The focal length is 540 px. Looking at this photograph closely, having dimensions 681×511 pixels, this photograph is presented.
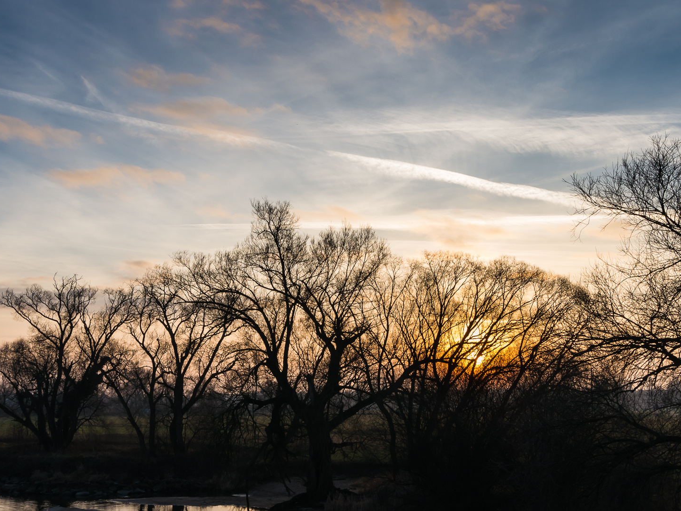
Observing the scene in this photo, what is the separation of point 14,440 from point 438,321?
41.7m

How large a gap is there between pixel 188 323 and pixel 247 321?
19.7m

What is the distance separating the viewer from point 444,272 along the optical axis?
32.8 meters

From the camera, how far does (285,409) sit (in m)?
23.5

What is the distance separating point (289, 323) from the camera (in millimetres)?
25019

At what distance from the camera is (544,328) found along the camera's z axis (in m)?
27.2

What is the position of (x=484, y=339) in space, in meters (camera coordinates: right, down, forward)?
(6.90, 3.99, 26.02)

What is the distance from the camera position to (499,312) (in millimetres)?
30762

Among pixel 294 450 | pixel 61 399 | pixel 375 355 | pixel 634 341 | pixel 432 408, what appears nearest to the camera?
pixel 634 341

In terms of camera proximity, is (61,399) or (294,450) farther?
(61,399)

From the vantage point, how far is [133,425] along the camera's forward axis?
139 feet

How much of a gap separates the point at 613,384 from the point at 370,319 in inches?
658

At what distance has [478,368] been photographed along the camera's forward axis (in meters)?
24.7

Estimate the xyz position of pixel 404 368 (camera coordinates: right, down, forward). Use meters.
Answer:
(3.04, 5.42, 26.01)

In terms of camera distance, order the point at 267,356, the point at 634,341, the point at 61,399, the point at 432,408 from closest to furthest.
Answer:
the point at 634,341 → the point at 432,408 → the point at 267,356 → the point at 61,399

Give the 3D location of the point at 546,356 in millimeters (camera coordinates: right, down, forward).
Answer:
(5666, 2775, 14957)

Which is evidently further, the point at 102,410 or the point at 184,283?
the point at 102,410

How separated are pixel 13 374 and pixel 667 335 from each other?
47.2m

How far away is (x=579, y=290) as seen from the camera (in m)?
24.5

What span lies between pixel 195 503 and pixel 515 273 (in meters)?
22.6

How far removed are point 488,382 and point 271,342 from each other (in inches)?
397

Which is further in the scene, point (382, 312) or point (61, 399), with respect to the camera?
point (61, 399)

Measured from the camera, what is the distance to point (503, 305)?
101ft
